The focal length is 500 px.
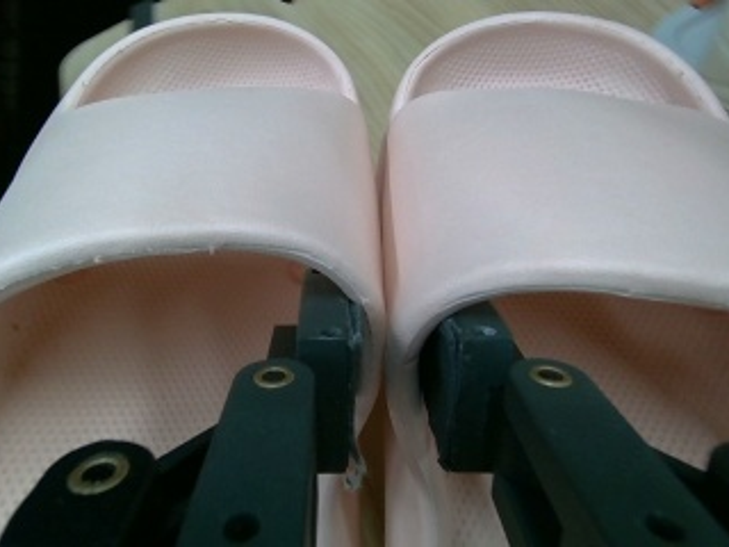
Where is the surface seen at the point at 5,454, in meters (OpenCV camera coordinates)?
(-0.086, 0.044, 0.114)

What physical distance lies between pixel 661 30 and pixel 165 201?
23.9cm

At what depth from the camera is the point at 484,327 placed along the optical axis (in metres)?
0.075

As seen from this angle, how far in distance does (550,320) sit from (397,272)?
0.274 ft

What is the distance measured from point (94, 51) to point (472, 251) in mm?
409

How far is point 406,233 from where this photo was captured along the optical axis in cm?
9.7

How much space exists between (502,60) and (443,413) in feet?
0.406

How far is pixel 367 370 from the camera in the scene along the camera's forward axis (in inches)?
3.65

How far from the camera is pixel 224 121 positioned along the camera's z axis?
102mm

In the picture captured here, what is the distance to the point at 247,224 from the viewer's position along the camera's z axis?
0.269 ft

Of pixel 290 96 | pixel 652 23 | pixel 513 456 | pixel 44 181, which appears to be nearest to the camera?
pixel 513 456

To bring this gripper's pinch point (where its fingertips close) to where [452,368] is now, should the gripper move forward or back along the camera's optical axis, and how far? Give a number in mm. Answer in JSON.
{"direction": "back", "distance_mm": 38}

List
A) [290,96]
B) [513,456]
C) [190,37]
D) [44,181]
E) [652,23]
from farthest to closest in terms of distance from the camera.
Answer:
[652,23] > [190,37] > [290,96] > [44,181] > [513,456]

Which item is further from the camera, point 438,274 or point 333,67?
point 333,67

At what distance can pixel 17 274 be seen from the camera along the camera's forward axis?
78mm

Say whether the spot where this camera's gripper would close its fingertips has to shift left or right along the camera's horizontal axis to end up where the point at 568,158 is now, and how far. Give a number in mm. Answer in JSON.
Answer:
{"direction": "right", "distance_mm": 34}

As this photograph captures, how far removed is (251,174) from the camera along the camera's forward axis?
9.3 cm

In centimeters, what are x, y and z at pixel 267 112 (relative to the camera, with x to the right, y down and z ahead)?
(-2.2, -3.6, 11.0)

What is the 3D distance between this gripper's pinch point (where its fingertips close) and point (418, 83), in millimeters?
84

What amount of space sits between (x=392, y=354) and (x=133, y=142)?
0.066 metres

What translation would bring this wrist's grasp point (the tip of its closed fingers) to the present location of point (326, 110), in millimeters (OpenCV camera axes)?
(-13, -50, 13)

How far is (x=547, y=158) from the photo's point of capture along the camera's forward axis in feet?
0.306

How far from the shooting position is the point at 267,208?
8.7 centimetres

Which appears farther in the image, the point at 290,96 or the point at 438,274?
the point at 290,96

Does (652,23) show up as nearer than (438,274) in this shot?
No

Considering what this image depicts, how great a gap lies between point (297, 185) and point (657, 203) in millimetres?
62

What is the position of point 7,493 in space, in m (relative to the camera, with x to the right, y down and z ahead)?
(-0.081, 0.050, 0.107)
